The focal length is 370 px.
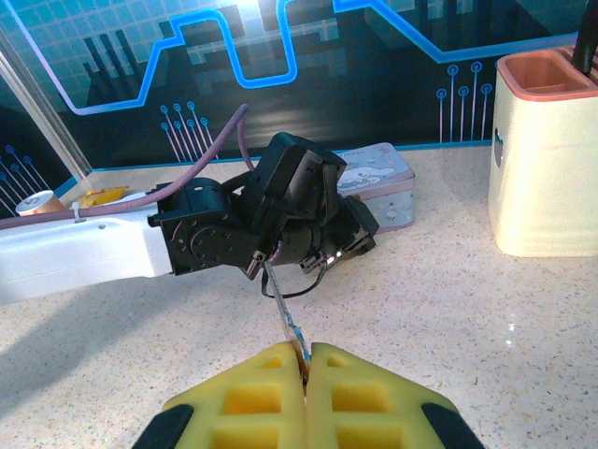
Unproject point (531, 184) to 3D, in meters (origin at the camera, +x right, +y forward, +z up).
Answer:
(0.238, 0.374, 0.045)

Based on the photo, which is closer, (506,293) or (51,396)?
(506,293)

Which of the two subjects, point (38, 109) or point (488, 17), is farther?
point (38, 109)

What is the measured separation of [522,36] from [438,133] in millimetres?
198

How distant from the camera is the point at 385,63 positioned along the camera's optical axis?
2.127 ft

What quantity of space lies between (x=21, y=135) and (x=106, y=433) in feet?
2.682

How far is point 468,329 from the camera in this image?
0.382 metres

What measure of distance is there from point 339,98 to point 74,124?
0.699 metres

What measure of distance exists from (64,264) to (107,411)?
0.726ft

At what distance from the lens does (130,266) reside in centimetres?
29.1

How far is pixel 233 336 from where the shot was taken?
446 millimetres

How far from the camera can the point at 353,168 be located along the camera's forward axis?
0.532 meters

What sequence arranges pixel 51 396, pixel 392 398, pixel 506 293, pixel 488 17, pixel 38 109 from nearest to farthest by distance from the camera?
1. pixel 392 398
2. pixel 506 293
3. pixel 51 396
4. pixel 488 17
5. pixel 38 109

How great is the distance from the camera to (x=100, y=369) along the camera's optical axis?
1.477ft

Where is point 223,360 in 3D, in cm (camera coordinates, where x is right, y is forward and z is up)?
(-8.8, 42.1, -15.3)

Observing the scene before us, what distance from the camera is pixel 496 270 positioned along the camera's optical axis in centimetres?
43.3

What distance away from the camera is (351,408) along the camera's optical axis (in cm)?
7.4
